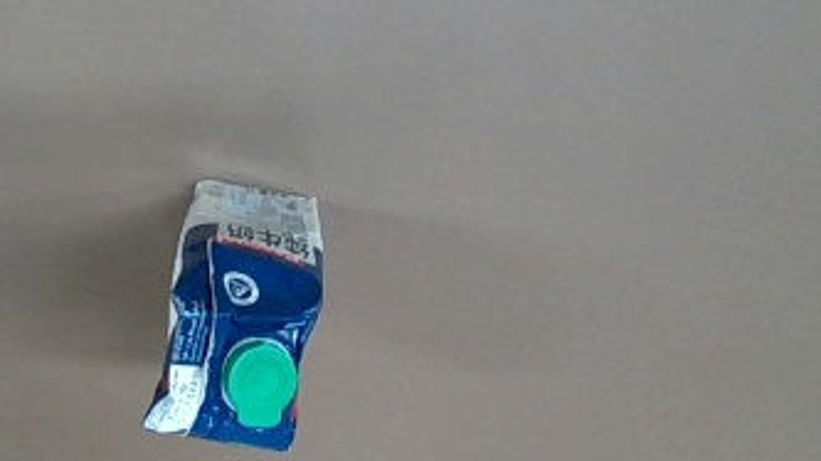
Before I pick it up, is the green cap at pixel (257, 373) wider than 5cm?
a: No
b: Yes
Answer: a: No
